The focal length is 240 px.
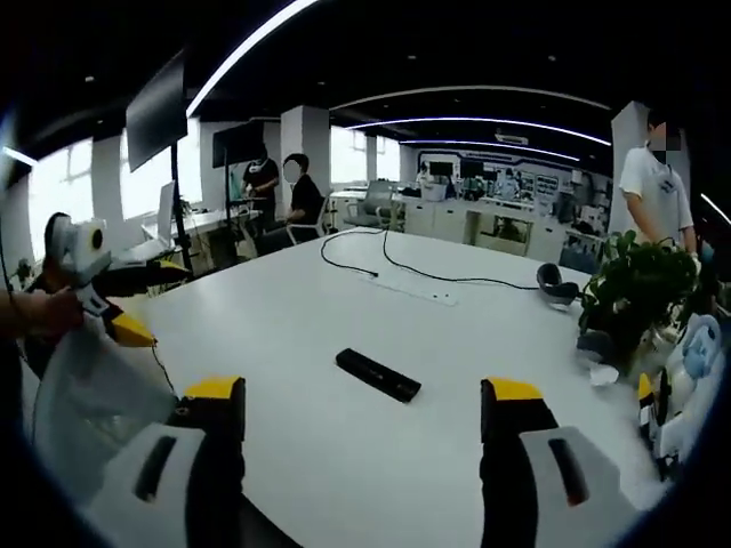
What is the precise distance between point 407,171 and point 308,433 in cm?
689.9

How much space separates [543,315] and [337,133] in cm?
587.1

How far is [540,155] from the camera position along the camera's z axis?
14.999 ft

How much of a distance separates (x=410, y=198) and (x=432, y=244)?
228.3cm

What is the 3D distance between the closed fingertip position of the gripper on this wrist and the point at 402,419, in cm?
21.9

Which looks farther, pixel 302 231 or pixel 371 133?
pixel 371 133

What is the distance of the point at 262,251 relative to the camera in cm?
209.7

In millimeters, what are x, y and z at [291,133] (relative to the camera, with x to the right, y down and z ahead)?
(-1372, -2669, 3883)

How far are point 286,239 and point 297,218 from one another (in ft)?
0.712

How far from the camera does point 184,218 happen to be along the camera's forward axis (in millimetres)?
2422

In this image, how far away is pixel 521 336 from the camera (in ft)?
1.410

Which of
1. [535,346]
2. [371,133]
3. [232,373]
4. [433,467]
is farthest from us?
[371,133]

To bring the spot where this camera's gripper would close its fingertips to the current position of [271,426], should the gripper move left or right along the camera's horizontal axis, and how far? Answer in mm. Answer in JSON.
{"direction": "left", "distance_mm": 139}

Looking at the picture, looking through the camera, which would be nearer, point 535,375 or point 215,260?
point 535,375

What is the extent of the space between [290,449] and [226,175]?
6.640 feet

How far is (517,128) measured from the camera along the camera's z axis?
12.606ft

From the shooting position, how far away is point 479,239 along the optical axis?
3.416m

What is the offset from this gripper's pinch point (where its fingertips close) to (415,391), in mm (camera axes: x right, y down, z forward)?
(64, 118, 190)

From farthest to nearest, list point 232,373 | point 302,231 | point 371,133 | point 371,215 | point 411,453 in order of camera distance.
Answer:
point 371,133 → point 371,215 → point 302,231 → point 232,373 → point 411,453

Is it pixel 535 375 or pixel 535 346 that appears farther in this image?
pixel 535 346

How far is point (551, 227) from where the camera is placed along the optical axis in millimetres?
1918

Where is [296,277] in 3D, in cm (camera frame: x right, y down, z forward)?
(-20.9, 1.6, 72.6)

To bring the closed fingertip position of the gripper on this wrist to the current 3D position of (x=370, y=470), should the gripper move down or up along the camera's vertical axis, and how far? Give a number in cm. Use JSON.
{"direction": "down", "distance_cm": 17.9}

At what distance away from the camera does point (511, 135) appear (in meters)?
4.138

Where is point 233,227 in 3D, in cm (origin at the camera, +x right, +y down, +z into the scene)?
(-130.0, -45.1, 212.3)

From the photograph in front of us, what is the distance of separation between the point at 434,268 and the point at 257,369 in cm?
62.2

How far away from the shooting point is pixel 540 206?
2.411 metres
